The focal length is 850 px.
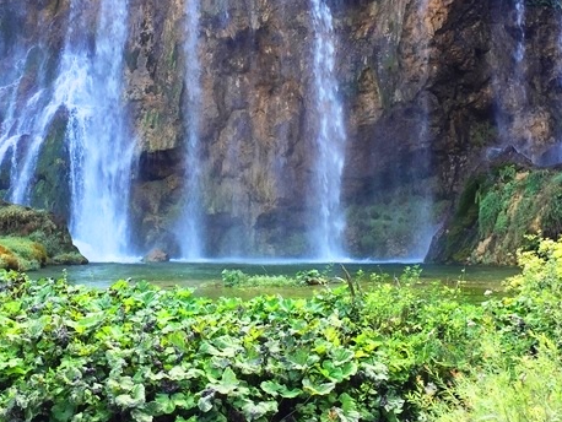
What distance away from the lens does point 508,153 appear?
20036mm

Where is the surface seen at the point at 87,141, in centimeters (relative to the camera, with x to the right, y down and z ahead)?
(-567, -204, 2469)

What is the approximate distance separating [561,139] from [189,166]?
32.9 feet

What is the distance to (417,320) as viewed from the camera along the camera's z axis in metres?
6.00

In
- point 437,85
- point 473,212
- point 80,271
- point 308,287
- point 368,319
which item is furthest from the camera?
point 437,85

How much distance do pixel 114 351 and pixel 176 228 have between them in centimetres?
1867

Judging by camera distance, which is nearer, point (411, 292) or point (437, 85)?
point (411, 292)

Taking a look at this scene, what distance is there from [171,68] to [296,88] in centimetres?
385

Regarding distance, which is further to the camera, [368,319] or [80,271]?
[80,271]

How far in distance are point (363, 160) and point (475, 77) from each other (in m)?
3.68

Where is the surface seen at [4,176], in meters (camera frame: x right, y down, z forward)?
(-7.97, -1.01, 24.26)

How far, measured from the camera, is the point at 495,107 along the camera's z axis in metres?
22.7

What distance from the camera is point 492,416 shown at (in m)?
2.84

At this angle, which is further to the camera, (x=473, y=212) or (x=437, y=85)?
(x=437, y=85)

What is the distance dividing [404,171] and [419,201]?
0.90 m

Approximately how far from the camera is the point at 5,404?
4836 mm

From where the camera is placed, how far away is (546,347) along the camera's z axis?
448 centimetres

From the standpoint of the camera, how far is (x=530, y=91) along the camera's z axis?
74.3 feet

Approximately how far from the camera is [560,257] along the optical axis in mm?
6772

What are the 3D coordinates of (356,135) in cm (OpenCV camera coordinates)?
(204, -207, 2313)

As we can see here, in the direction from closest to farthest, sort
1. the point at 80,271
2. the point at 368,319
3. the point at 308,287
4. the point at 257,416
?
the point at 257,416, the point at 368,319, the point at 308,287, the point at 80,271

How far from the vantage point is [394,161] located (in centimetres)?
2286

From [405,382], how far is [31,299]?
10.4 feet
